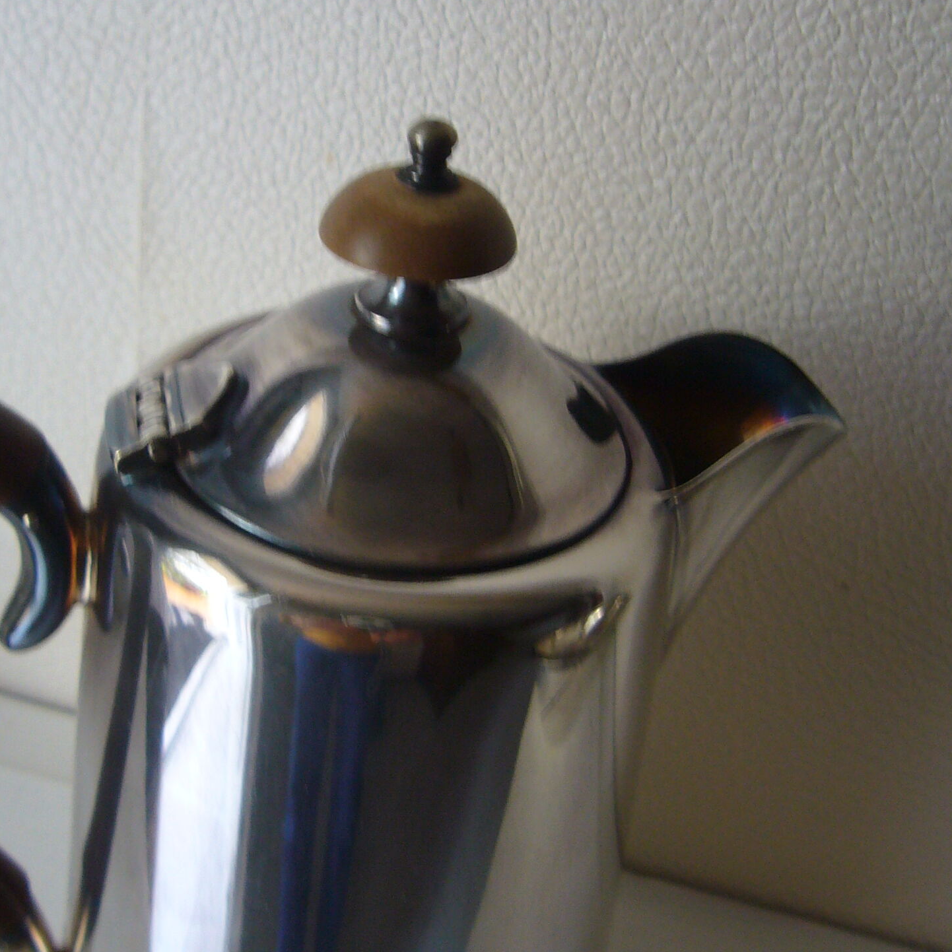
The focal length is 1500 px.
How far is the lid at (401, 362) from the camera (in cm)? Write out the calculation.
Edge pixels: (113, 457), (454, 136)
Actual size ≈ 6.3 cm
Size in pixels = √((454 − 113)² + (457 − 136)²) = 468 px
Depth = focal length × actual size / size in pixels = 1500 × 6.3 / 468 = 20.2 cm
